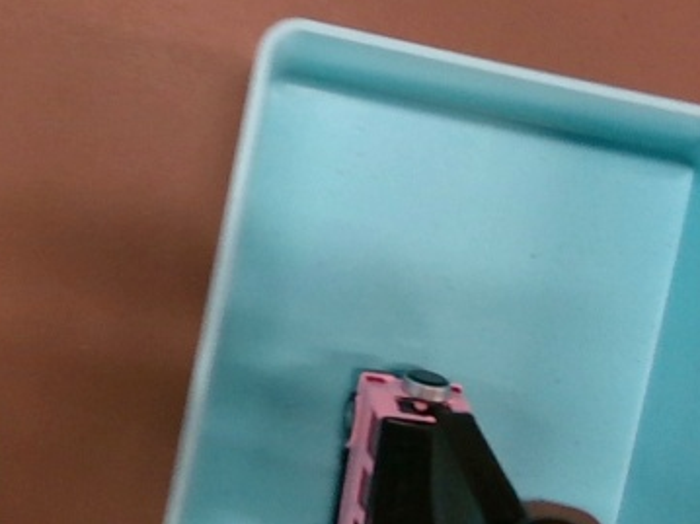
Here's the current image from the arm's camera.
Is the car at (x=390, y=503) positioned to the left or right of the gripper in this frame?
Right, I think.
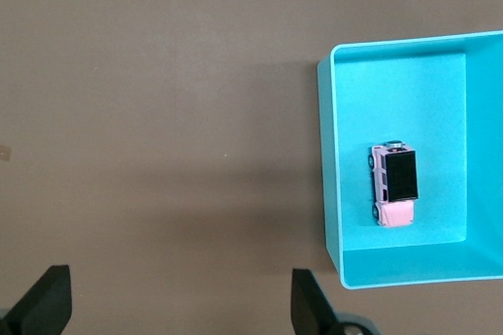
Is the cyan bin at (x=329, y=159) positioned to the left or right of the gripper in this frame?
Right, I think.
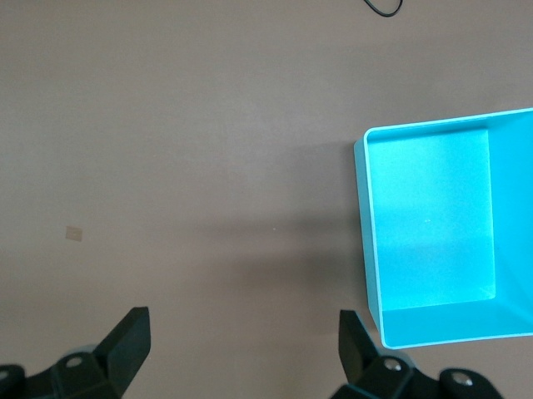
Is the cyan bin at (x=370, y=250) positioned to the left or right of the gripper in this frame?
Right, I think.
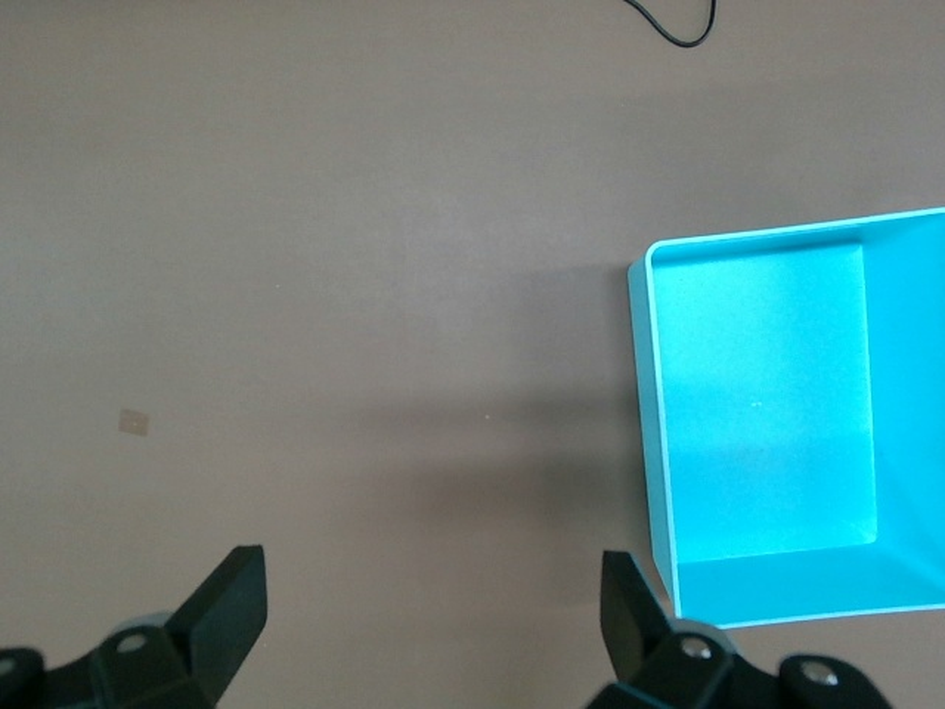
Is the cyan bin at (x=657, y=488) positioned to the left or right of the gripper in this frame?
Right, I think.
